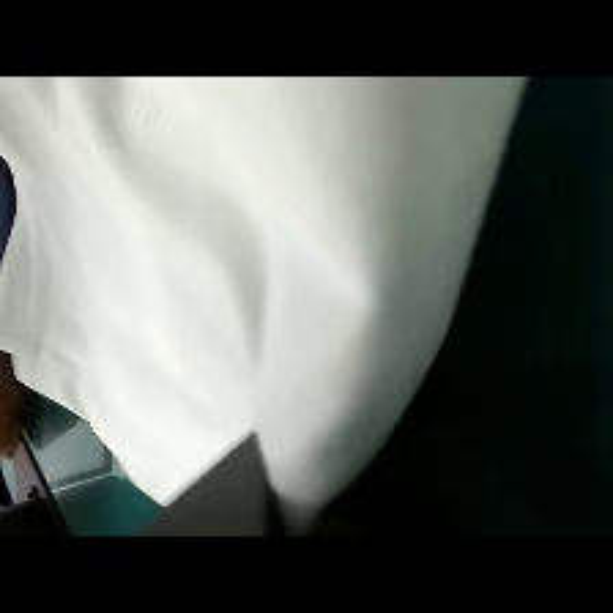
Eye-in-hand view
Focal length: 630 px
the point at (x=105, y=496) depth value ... 41.3 cm
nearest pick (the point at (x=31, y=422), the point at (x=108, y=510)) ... the point at (x=108, y=510)
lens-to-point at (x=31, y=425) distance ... 57.2 cm
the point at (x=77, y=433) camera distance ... 43.5 cm
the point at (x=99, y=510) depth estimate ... 43.4 cm
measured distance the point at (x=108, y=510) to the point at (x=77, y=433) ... 5.8 cm
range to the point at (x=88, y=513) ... 46.3 cm
